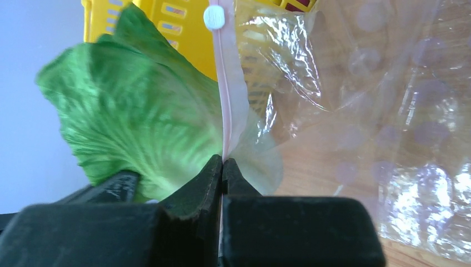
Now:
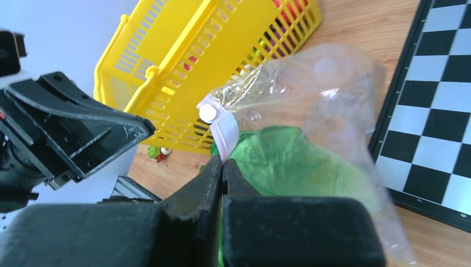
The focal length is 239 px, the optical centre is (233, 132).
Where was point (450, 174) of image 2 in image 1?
out of view
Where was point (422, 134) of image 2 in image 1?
out of view
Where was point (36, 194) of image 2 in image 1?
out of view
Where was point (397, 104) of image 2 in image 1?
out of view
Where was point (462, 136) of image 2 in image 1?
out of view
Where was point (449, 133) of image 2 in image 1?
out of view
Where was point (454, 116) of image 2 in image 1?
out of view
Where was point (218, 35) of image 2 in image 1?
out of view
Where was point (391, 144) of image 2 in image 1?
out of view
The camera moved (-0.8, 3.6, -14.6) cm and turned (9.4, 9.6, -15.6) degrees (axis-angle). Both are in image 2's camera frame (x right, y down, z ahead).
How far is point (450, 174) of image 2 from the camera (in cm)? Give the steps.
Same point in image 1: out of view, so can't triangulate
Estimated depth ≈ 25.5 cm
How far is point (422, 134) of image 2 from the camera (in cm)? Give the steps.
Same point in image 1: out of view, so can't triangulate
Estimated depth ≈ 28.1 cm
